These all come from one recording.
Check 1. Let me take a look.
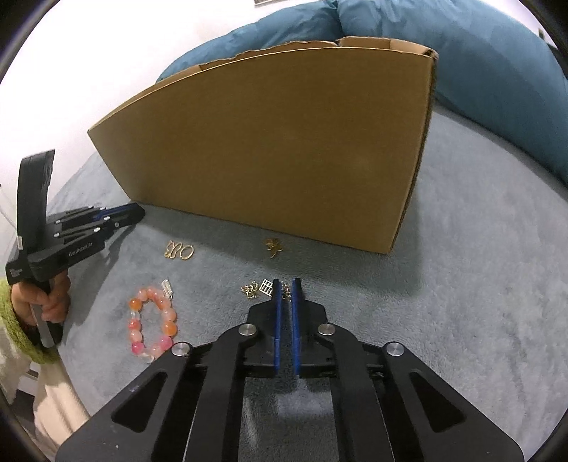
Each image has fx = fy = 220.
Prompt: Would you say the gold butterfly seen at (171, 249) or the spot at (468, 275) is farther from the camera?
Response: The gold butterfly seen at (171, 249) is further away.

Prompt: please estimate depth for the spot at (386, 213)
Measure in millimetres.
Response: 100 mm from the camera.

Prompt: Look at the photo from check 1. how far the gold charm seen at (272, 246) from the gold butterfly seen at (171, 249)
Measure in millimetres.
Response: My estimate is 87 mm.

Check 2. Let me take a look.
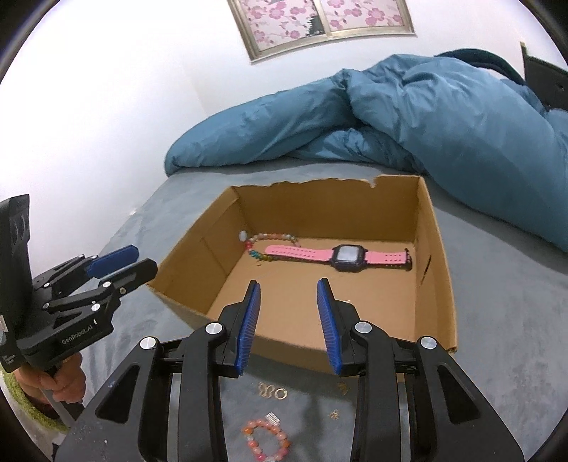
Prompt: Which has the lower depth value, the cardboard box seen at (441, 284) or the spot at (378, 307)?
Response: The nearer one is the cardboard box seen at (441, 284).

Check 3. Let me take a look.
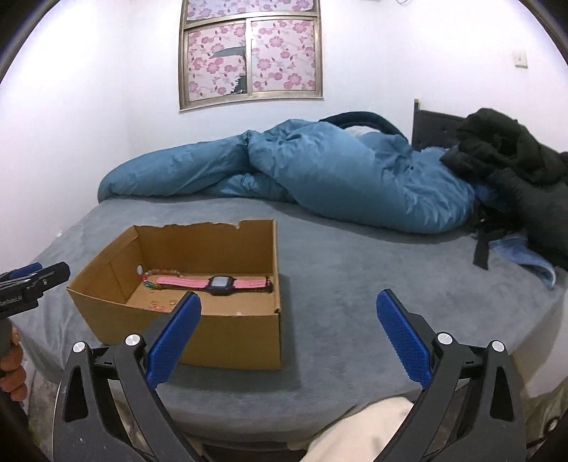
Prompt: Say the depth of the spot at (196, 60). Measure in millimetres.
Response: Somewhere near 1482 mm.

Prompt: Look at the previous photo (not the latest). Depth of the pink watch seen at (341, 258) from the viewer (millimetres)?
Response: About 294 mm.

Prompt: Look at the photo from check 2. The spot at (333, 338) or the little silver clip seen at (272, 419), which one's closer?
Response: The spot at (333, 338), it seems.

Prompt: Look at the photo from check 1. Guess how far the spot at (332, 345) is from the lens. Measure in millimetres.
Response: That's 74 mm.

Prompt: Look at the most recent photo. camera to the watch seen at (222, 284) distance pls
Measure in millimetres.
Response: Approximately 353 mm.

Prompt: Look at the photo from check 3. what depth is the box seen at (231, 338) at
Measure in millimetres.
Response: 192 mm, roughly.

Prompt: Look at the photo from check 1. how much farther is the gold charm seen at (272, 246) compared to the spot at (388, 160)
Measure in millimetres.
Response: It's 69 mm farther away.

